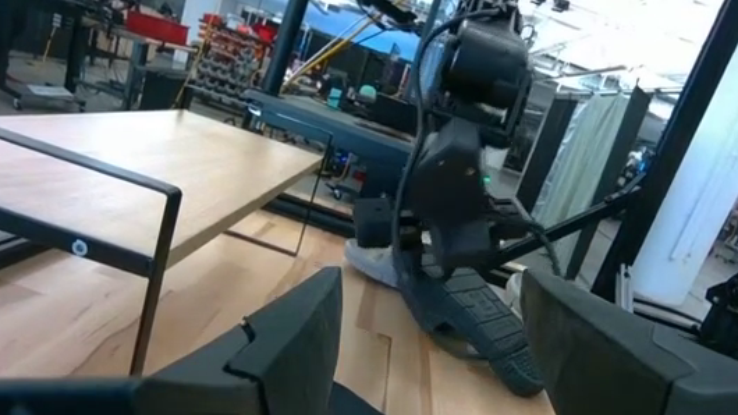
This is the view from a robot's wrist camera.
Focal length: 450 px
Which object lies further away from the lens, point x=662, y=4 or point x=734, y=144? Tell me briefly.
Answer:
From the camera's viewpoint, the farther of point x=662, y=4 and point x=734, y=144 is point x=662, y=4.
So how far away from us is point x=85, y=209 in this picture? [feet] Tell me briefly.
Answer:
The estimated depth of point x=85, y=209 from the camera is 0.9 feet.
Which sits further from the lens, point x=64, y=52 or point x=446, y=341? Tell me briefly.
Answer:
Depth comparison of point x=446, y=341 and point x=64, y=52: the farther is point x=64, y=52.
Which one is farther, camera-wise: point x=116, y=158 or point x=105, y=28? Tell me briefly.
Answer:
Comparing point x=105, y=28 and point x=116, y=158, the more distant object is point x=105, y=28.
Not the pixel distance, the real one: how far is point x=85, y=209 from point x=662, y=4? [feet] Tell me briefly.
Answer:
Taking depth into account, point x=85, y=209 and point x=662, y=4 are 15.7 feet apart.
